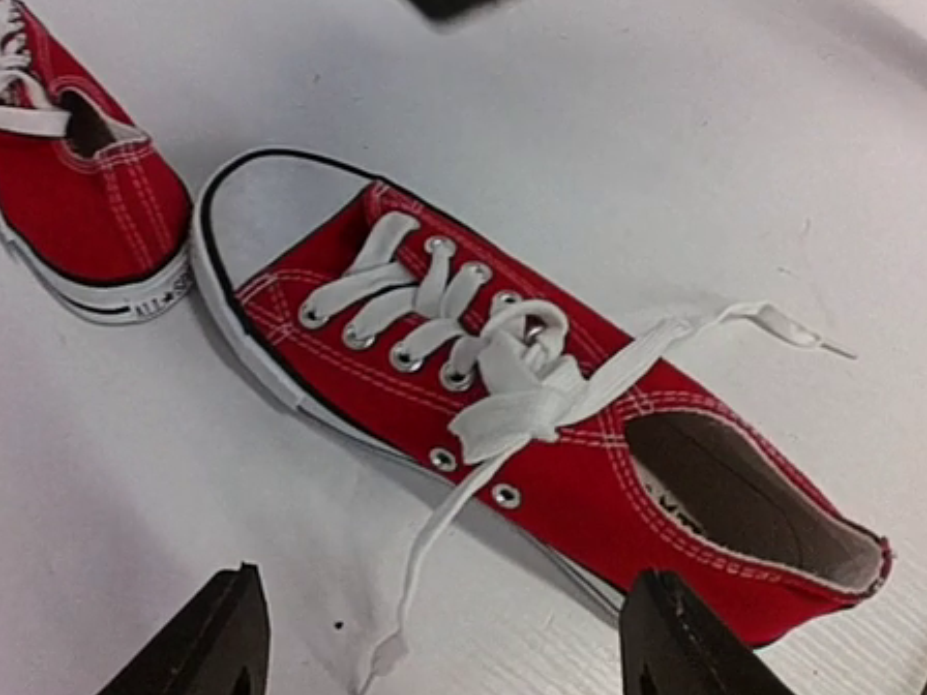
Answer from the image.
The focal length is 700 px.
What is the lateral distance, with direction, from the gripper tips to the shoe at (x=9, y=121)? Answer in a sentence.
The lateral shift required before the jaws line up with the shoe at (x=9, y=121) is 18 centimetres left.
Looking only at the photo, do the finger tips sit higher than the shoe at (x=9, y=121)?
No.
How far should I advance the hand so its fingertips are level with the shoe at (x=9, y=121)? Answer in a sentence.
Moving straight along its axis, the tool tip reaches the level of the shoe at (x=9, y=121) after 17 centimetres.
